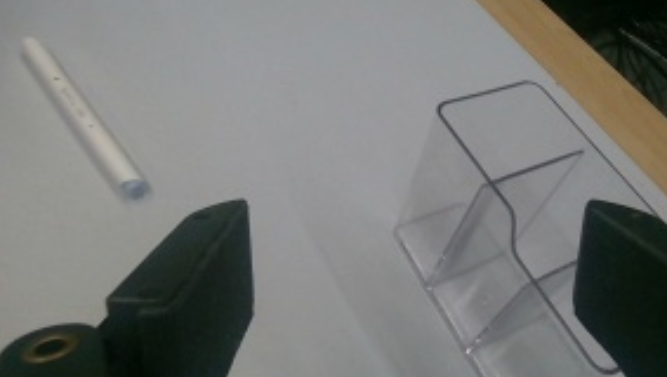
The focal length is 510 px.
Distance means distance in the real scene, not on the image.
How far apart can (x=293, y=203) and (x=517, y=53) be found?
0.250 meters

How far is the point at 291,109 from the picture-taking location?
354mm

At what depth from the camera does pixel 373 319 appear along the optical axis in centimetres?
26.8

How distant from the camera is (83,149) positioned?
31.1 cm

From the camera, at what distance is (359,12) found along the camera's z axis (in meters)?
0.432

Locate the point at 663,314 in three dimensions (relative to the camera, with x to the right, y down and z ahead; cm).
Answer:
(5.6, 2.1, 8.3)

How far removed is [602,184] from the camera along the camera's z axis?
0.230 metres

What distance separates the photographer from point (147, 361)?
0.064m

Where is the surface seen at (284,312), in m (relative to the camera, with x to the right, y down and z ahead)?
(-0.025, 0.064, 0.265)

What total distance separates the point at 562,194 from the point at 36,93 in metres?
0.320

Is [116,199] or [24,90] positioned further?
[24,90]

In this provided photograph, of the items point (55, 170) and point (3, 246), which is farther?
point (55, 170)

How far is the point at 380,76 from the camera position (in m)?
0.386

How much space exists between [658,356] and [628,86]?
1.467 feet

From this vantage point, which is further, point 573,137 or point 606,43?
point 606,43

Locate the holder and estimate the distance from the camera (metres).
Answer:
[507, 239], 0.201 metres

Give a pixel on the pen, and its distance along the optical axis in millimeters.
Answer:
[83,121], 308 millimeters

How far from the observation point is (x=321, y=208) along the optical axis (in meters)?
0.307

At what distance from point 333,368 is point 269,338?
0.116ft
